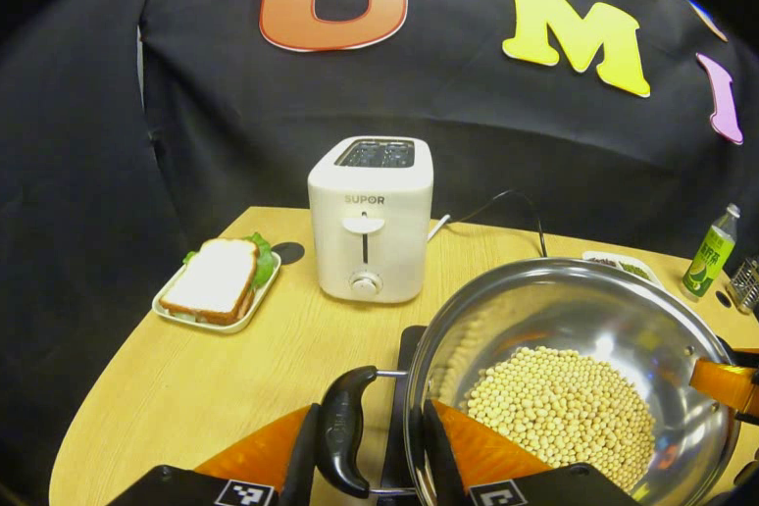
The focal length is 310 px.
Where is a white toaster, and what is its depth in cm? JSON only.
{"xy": [372, 176], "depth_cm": 29.4}
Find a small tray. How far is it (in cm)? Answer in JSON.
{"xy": [184, 320], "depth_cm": 37.5}
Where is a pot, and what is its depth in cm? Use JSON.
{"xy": [560, 303], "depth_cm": 22.8}
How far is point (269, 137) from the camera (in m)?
0.537
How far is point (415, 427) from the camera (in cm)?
13.2
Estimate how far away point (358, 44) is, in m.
0.411
